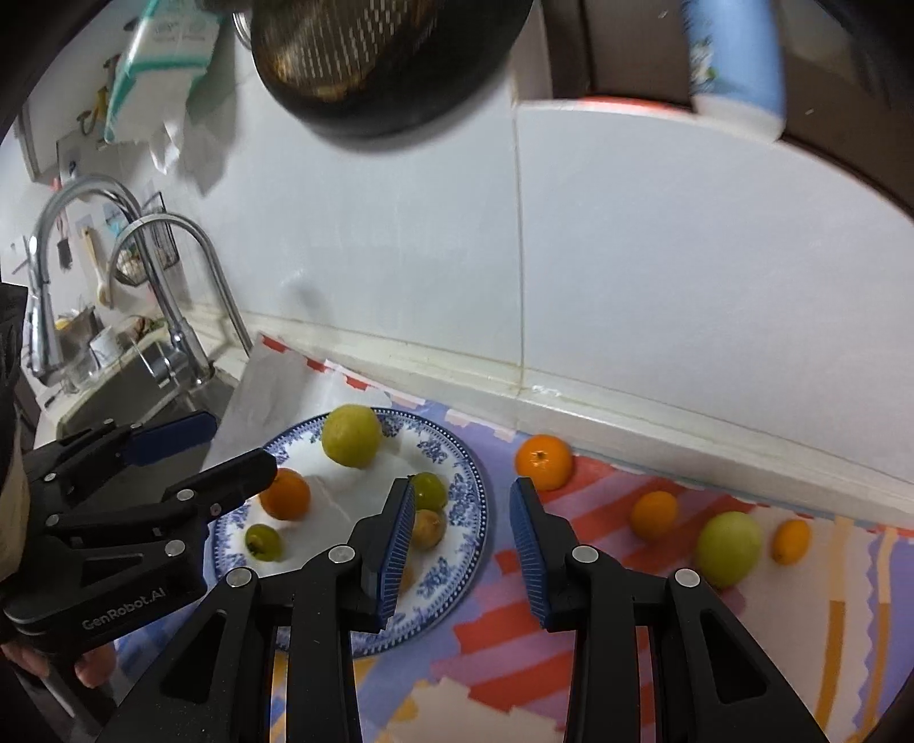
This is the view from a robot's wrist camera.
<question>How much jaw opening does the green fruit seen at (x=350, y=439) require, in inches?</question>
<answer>~1.8 inches</answer>
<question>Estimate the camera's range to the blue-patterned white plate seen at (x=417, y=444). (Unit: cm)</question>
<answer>~28.6 centimetres</answer>
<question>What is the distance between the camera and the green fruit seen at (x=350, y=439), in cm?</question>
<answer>~25.4 centimetres</answer>
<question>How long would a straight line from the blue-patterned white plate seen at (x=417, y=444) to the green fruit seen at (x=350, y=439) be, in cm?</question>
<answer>~5.7 centimetres</answer>
